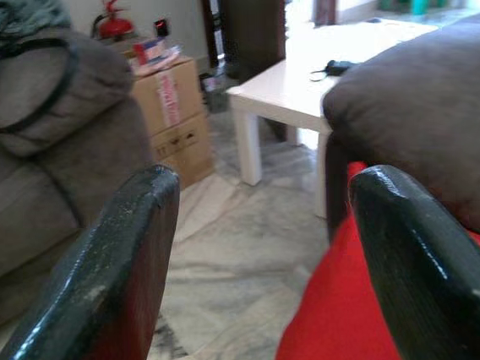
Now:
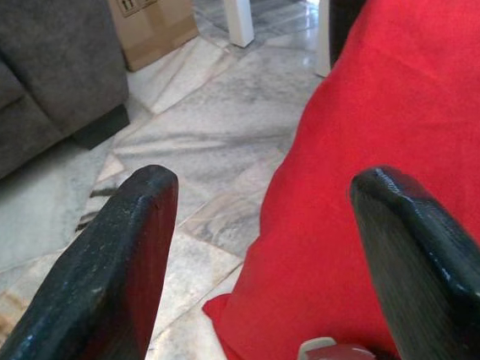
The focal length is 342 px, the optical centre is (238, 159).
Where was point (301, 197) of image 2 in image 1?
[308, 352]
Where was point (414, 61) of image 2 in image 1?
hidden
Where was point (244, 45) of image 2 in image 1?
[254, 184]
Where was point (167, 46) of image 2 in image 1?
[188, 181]
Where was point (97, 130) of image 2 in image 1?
hidden
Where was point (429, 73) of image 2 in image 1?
hidden
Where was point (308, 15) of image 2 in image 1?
[306, 160]
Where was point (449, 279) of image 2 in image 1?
on the gripper
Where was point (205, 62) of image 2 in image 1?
[220, 197]
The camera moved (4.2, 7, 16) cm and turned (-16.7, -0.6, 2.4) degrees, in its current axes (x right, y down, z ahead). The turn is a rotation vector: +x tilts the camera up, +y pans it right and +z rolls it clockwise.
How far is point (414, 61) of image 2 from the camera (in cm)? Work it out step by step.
In image 1: hidden, so can't triangulate
Estimated depth: about 22.7 cm
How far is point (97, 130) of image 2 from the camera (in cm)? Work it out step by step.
In image 1: hidden, so can't triangulate
Estimated depth: about 79.9 cm
